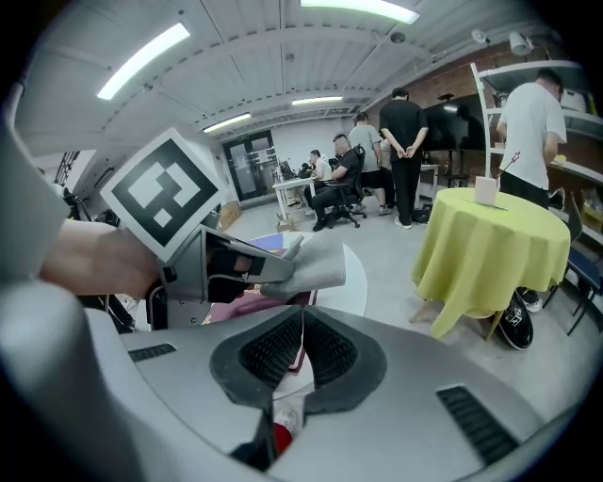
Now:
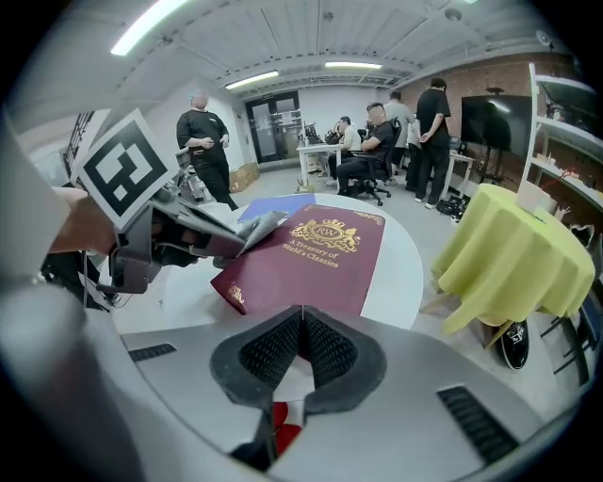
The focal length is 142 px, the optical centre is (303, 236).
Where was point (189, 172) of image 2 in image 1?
hidden
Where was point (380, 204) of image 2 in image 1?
[357, 226]
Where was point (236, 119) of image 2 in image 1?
[216, 160]
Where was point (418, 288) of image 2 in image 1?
[359, 307]
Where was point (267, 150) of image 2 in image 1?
[247, 187]
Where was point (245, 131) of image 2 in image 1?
[224, 171]
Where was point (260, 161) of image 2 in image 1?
[241, 199]
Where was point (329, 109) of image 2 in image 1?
[300, 144]
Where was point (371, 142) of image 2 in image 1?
[340, 171]
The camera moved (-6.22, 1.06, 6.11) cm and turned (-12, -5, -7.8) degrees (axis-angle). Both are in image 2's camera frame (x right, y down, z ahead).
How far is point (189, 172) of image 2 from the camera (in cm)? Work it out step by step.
Match in image 1: hidden, so can't triangulate
Depth ≈ 253.1 cm
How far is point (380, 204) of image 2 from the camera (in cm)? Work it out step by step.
Match in image 1: (357, 226)
Lens distortion: small
With the camera's turn undone = (357, 226) rotated by (12, 5, 7.8) degrees = (377, 203)
Disparity in x = 377 - 380 = -3 px, too small to triangulate
Depth ≈ 169.9 cm
